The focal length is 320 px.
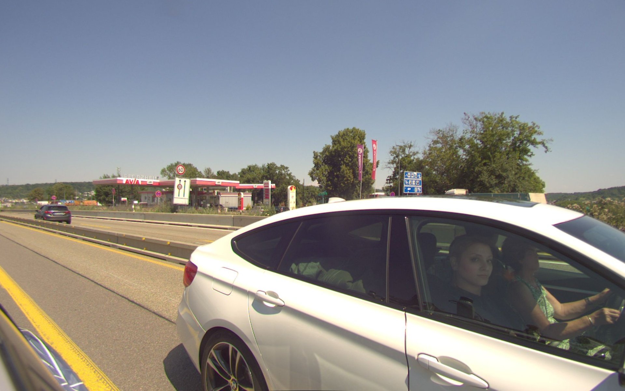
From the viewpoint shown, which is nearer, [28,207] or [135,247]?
[135,247]

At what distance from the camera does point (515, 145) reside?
1800 inches

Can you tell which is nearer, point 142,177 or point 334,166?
point 334,166

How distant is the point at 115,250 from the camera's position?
33.5 feet

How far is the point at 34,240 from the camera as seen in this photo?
13032mm

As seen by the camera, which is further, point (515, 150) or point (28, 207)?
point (28, 207)

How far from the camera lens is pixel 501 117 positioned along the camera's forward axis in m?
47.0

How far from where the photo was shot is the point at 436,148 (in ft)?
155

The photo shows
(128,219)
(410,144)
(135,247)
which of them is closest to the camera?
(135,247)

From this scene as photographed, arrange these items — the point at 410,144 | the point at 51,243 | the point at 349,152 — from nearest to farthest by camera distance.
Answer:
1. the point at 51,243
2. the point at 349,152
3. the point at 410,144

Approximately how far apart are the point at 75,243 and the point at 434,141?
4830cm

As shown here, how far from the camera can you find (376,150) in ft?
114

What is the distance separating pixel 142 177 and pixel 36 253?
4642 centimetres

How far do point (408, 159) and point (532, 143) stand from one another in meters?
17.4

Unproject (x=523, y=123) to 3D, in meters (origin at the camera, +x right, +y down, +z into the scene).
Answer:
(29.27, -9.34, 43.99)

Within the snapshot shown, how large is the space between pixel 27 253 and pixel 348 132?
115 ft

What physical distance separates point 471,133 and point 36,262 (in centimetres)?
4697

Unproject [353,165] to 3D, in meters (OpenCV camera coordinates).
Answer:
(5.30, -3.32, 37.69)

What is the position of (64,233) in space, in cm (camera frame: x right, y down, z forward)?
(-1135, 176, 1515)

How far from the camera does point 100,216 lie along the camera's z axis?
1304 inches

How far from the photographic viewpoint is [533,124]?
152 feet

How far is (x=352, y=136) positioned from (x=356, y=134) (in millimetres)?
502

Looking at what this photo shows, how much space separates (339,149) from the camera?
38.4 metres
